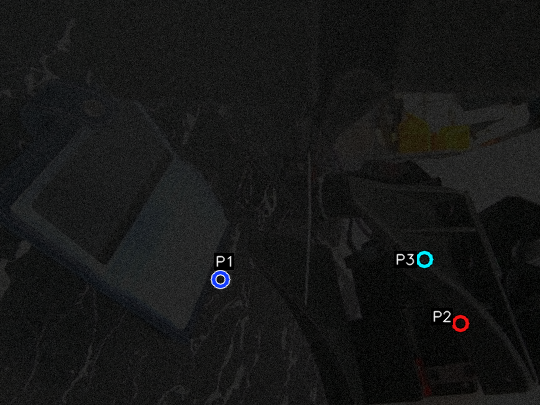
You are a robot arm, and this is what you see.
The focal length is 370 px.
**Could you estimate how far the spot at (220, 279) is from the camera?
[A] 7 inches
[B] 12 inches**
[B] 12 inches

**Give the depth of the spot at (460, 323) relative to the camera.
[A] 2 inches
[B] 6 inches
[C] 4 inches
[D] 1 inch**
[B] 6 inches

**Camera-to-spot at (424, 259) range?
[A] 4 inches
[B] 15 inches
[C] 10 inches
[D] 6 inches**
[D] 6 inches

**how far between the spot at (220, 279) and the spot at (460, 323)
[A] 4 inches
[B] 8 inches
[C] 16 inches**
[B] 8 inches

